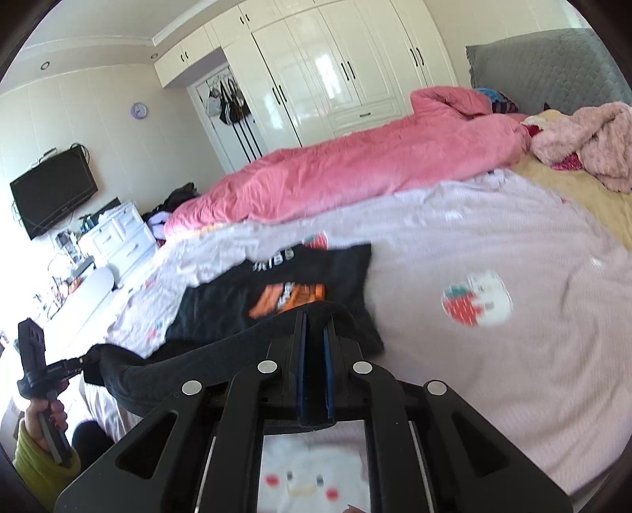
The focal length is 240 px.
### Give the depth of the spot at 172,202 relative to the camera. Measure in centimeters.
roughly 209.3 centimeters

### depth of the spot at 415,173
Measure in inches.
roughly 19.5 inches

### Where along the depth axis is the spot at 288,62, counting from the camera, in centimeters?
roughly 199.2 centimeters

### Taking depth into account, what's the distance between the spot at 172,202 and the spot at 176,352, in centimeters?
roughly 222.2 centimeters

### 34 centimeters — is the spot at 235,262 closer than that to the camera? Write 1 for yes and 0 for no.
0

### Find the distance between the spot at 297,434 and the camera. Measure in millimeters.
roughly 196 millimeters

